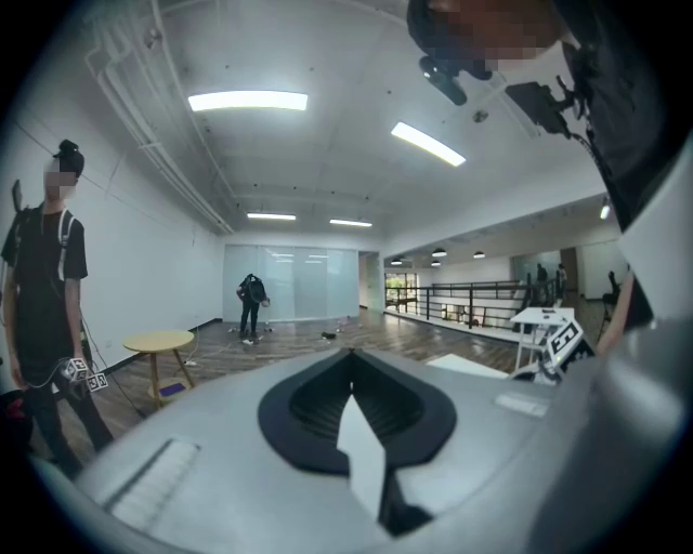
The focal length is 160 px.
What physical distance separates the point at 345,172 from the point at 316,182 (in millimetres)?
748

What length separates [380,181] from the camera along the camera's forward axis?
361.4 centimetres

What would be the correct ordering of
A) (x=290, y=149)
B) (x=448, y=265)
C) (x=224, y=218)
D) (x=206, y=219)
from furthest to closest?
(x=448, y=265), (x=224, y=218), (x=206, y=219), (x=290, y=149)

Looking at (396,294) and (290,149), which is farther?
(396,294)

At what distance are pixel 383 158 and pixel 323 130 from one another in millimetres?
1314

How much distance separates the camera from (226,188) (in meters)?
3.089

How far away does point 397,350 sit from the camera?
2.448 metres

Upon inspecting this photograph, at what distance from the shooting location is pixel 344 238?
523.7cm

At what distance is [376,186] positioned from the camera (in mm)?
3838

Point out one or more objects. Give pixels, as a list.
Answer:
- bystander [42,281]

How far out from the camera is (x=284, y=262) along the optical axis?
14.925 feet

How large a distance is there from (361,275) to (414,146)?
4567 millimetres

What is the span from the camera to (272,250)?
4.465m

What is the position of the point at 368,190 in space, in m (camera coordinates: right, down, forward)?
(0.530, -2.169, 4.034)

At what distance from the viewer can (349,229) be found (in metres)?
5.321

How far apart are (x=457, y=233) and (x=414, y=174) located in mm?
1630

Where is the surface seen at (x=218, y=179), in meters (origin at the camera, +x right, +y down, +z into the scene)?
(-2.733, -1.993, 2.651)

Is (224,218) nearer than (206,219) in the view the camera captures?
No
